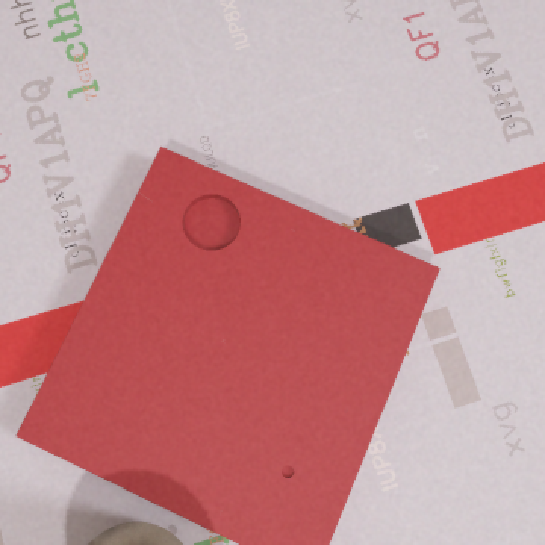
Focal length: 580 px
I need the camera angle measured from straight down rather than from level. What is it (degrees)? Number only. 10
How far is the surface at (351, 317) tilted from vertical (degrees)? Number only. 90
